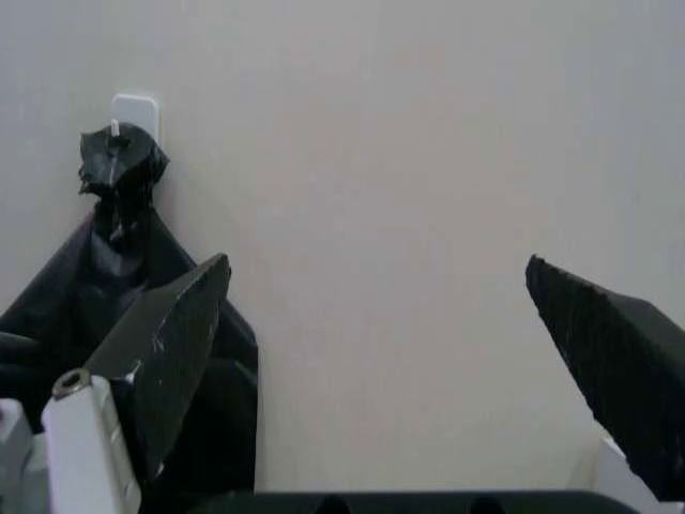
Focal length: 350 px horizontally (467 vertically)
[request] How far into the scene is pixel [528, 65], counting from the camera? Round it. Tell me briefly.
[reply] Roughly 38 cm from the viewpoint.
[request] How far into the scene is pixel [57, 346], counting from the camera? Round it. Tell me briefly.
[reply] Roughly 38 cm from the viewpoint.
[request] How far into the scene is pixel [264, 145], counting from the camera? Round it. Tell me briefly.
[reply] Roughly 38 cm from the viewpoint.
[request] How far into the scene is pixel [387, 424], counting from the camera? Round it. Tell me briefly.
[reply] Roughly 40 cm from the viewpoint.
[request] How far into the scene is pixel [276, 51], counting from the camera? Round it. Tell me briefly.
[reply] Roughly 38 cm from the viewpoint.
